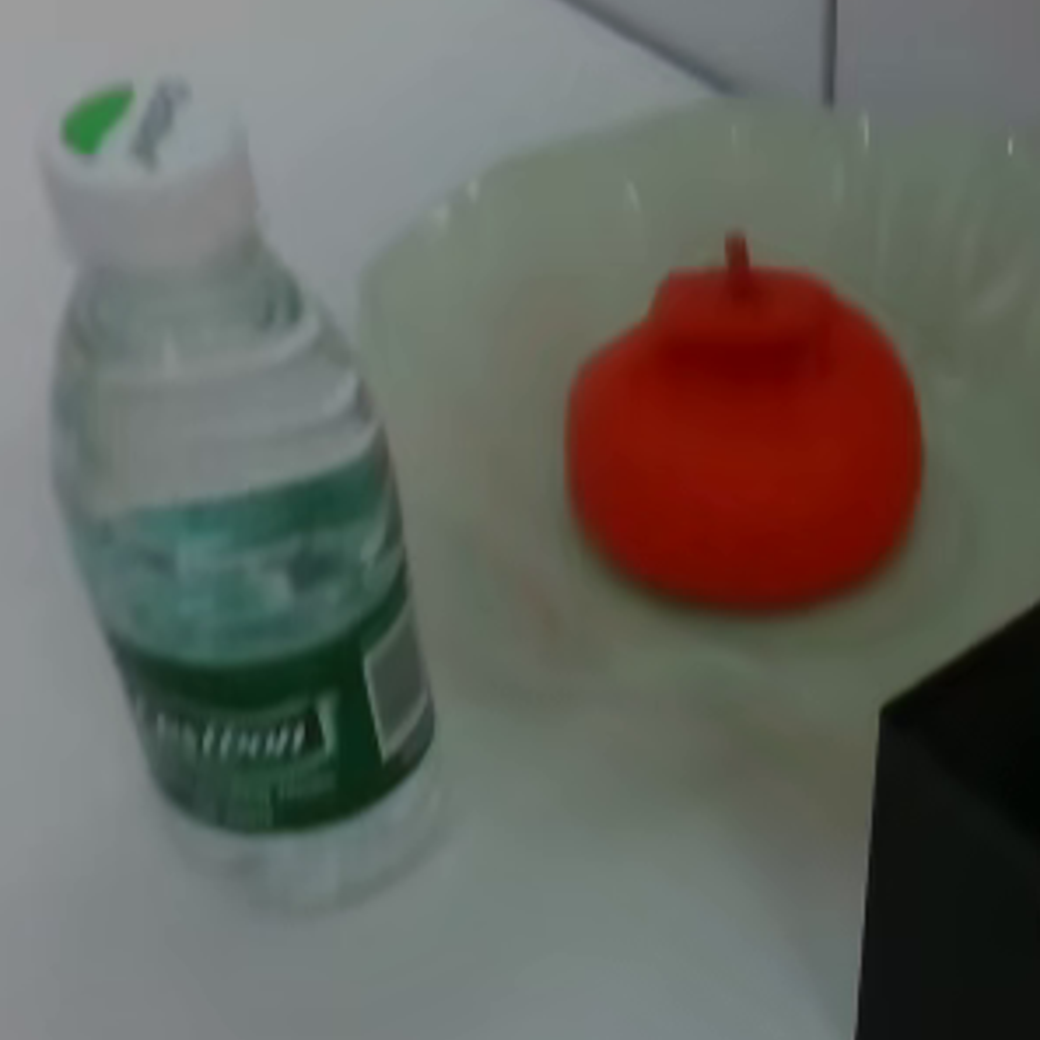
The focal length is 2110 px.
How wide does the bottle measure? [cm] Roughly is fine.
~6 cm.
